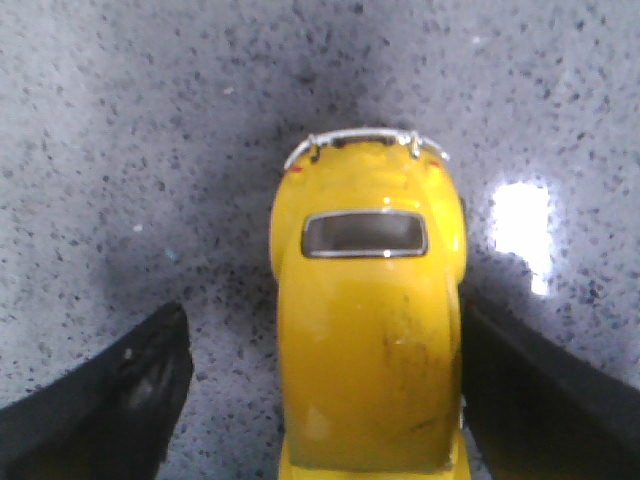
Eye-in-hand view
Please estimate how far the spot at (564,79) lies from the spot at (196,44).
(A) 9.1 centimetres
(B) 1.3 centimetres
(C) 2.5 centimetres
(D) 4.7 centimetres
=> (A) 9.1 centimetres
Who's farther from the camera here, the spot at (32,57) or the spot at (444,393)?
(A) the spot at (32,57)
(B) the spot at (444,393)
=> (A) the spot at (32,57)
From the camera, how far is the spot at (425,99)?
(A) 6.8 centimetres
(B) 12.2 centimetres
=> (B) 12.2 centimetres
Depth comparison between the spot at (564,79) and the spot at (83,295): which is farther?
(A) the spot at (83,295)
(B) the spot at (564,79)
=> (A) the spot at (83,295)
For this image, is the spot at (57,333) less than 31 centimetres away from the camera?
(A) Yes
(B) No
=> (A) Yes
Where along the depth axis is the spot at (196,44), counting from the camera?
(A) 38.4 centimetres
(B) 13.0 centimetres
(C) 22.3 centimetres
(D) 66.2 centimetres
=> (B) 13.0 centimetres
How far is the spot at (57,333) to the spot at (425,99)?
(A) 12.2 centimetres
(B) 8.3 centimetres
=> (A) 12.2 centimetres
